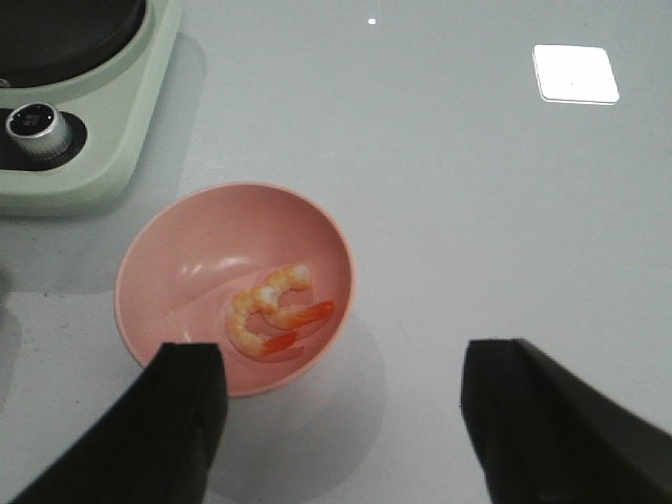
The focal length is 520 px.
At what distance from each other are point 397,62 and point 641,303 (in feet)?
0.916

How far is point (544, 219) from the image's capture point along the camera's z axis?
38.5 centimetres

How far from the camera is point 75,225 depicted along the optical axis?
14.88 inches

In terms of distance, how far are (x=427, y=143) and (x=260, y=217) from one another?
16.3cm

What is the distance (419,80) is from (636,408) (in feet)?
0.991

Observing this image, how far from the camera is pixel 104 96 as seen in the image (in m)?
0.362

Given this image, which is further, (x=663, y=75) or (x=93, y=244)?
(x=663, y=75)

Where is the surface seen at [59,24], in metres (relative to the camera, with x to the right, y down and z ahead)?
(-0.209, -0.164, 0.398)

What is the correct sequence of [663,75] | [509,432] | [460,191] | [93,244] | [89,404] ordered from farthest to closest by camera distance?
1. [663,75]
2. [460,191]
3. [93,244]
4. [89,404]
5. [509,432]

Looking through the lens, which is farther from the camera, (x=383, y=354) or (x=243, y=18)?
(x=243, y=18)

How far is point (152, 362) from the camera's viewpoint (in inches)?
3.99

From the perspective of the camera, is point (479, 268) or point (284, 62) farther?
point (284, 62)

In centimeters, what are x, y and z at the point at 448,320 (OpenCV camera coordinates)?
(7.7, 5.4, 34.3)

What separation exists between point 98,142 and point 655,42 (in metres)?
0.496

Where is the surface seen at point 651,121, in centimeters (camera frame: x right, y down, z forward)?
(26.7, -9.9, 43.7)

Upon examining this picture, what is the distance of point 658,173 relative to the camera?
40.9 centimetres

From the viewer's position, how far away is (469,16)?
0.504 metres

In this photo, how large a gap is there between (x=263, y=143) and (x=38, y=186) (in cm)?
16.5

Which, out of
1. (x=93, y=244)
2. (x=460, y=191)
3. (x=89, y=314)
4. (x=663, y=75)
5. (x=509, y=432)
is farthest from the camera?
(x=663, y=75)

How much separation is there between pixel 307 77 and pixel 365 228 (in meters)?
0.164

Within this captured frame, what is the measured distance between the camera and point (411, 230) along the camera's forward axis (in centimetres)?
37.9

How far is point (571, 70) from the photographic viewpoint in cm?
46.7

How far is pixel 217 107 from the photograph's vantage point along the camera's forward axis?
439mm
